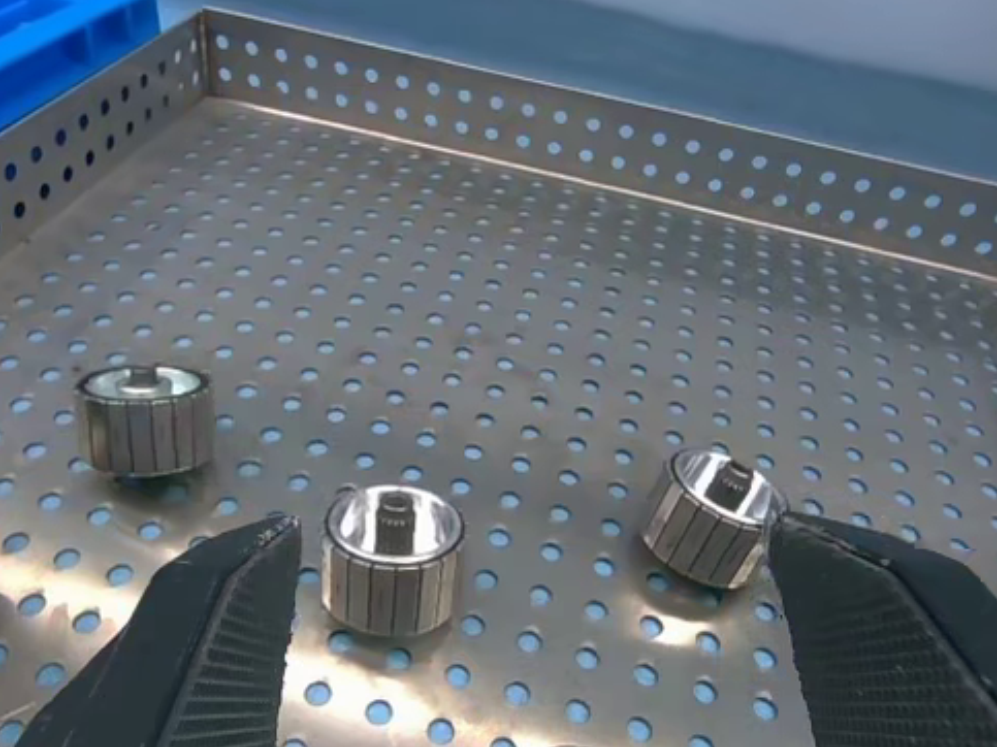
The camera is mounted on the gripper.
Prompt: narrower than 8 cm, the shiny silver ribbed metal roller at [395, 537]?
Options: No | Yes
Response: Yes

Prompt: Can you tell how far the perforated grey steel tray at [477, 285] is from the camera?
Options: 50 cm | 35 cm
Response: 35 cm

